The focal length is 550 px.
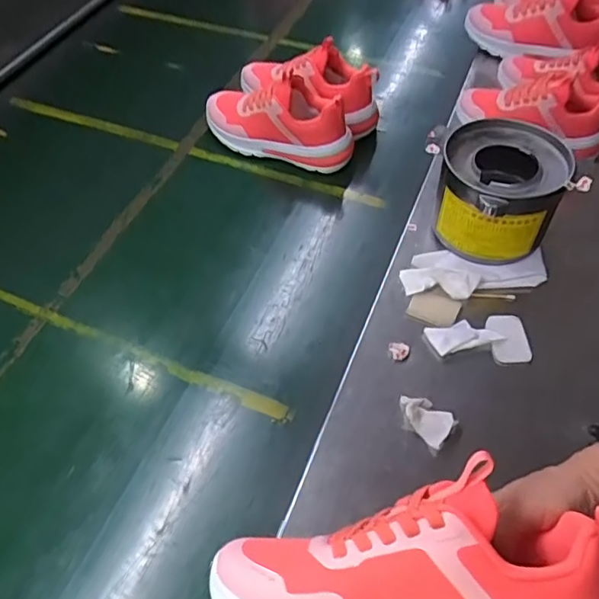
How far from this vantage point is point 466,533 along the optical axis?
12.23 inches

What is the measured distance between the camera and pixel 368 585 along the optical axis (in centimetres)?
32.0

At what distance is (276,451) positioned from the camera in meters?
0.569

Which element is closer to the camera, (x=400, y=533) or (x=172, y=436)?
(x=400, y=533)

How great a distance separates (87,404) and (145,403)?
0.062 metres

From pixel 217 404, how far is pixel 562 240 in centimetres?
46.1

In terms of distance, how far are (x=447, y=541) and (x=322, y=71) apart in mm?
686

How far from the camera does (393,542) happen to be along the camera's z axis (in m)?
0.324

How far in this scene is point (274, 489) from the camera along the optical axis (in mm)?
546

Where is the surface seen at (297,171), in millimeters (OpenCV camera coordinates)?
(-3, -192, 822)

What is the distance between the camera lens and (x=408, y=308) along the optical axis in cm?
62.9

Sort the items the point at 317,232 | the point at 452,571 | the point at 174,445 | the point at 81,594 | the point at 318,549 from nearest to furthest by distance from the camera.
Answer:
the point at 452,571
the point at 318,549
the point at 81,594
the point at 174,445
the point at 317,232

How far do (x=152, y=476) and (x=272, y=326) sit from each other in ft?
0.711

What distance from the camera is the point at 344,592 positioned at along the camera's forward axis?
321 millimetres

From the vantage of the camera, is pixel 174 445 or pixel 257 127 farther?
pixel 257 127

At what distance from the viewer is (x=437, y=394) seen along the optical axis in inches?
22.10

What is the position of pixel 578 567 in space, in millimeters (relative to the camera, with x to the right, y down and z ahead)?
(156, 150, 306)

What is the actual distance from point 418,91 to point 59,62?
0.645 meters

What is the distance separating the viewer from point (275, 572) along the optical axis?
0.336 meters

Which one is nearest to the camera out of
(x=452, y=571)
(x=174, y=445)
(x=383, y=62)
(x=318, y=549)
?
(x=452, y=571)

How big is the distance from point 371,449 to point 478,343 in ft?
0.553

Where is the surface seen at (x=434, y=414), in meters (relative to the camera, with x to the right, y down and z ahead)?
(0.133, 0.114, 0.542)
